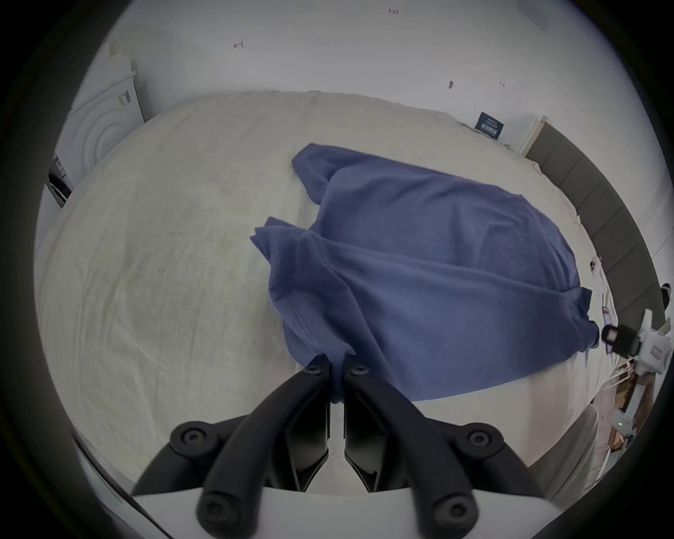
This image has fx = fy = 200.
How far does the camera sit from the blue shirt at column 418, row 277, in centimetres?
17.4 cm
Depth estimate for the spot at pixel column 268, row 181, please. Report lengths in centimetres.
23.6 cm
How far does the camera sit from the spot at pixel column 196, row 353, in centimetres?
13.3 cm
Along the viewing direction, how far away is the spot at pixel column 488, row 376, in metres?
0.148 m
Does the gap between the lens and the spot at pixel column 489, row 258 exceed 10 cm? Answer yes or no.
yes
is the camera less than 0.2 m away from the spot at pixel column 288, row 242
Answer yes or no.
yes
